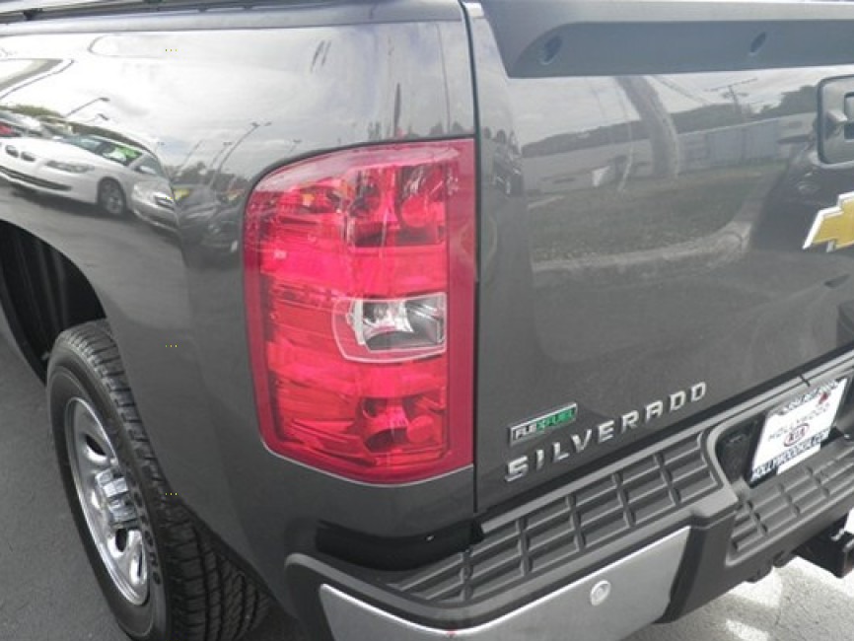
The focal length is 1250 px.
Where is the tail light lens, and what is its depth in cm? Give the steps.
Position in the image: (365, 310)
Endpoints: (365, 150), (365, 479)
Size in the image = 479 − 150 = 329 px
Real size ≈ 46.7 cm
Depth = focal length × real size / size in the image = 1250 × 46.7 / 329 = 177.4 cm
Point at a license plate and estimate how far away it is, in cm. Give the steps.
Position in the image: (797, 429)
Endpoints: (750, 481), (846, 378)
Size in the image = √((846 − 750)² + (481 − 378)²) = 141 px
Real size ≈ 27.1 cm
Depth = focal length × real size / size in the image = 1250 × 27.1 / 141 = 240.2 cm
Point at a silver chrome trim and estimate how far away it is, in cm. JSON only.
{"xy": [502, 639], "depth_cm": 186.1}
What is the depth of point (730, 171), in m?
1.976
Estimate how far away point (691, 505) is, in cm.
203.5
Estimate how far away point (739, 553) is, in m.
2.162
